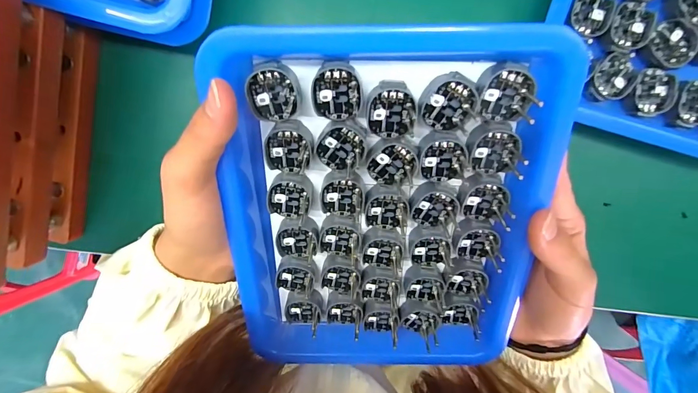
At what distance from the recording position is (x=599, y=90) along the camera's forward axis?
0.227 meters

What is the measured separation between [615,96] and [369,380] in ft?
0.817

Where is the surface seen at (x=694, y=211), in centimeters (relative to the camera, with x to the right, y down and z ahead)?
(58.5, 2.6, 61.6)

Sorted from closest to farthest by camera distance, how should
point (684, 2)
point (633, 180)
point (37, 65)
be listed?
point (37, 65), point (684, 2), point (633, 180)

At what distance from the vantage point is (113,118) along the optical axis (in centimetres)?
25.4

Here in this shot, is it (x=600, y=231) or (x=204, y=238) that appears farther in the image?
(x=600, y=231)

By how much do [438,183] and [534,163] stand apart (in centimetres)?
4.9

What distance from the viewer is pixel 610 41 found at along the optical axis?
0.221 m

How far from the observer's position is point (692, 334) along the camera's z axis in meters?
0.509

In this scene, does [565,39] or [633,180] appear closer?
[565,39]

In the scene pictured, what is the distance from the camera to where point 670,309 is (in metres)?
0.677

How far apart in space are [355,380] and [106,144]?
9.56 inches

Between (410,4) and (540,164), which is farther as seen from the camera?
(410,4)

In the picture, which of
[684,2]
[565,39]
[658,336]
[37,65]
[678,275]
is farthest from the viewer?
[678,275]

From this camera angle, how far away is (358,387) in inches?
10.14

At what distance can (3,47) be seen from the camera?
0.153 meters

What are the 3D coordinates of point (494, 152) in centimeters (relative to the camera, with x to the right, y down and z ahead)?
(7.8, -2.4, 19.5)

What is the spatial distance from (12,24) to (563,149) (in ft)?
0.830

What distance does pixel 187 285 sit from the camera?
22.0 centimetres

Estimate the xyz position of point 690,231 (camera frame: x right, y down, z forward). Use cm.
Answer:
(58.2, 5.9, 61.9)

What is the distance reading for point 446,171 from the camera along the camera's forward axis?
0.201m

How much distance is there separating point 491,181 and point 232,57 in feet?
0.489

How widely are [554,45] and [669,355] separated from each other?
2.104 ft
